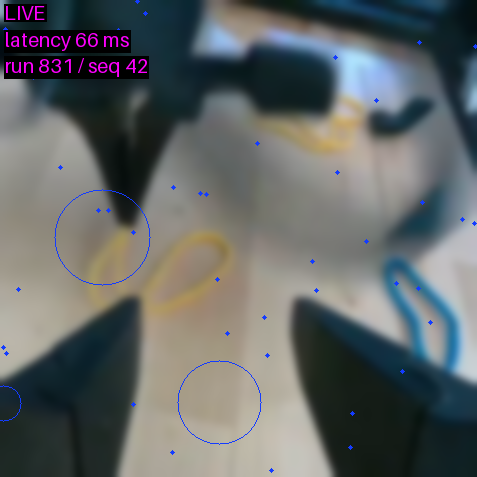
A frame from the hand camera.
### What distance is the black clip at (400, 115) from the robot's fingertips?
33.9 centimetres

